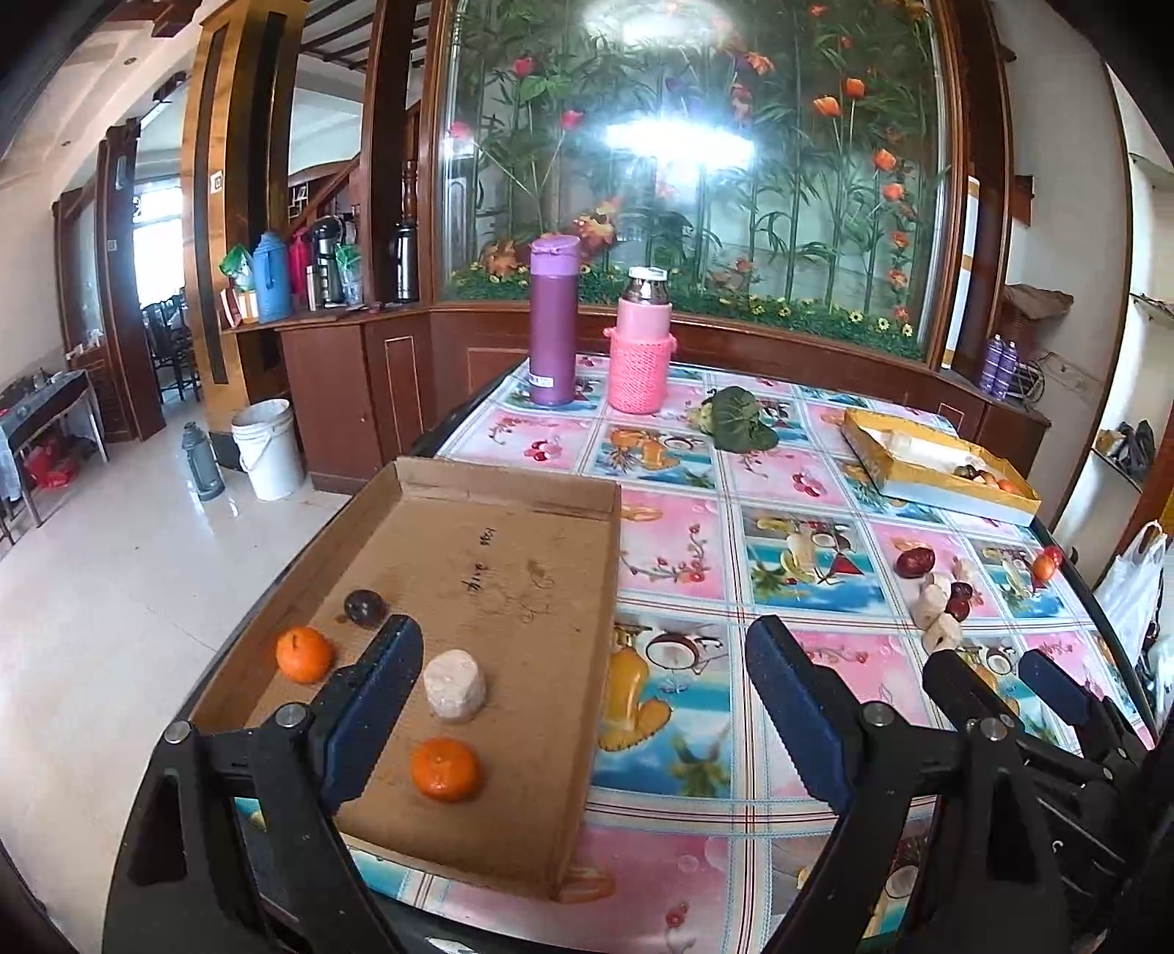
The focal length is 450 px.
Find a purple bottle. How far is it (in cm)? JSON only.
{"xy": [552, 256], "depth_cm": 49.4}
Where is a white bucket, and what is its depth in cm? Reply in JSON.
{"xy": [263, 428], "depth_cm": 148.0}
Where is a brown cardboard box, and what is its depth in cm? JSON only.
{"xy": [503, 561], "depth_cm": 33.1}
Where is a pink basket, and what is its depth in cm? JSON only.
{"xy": [637, 376], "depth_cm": 55.4}
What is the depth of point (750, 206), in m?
1.17
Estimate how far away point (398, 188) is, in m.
1.30
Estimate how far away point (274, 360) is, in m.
1.70
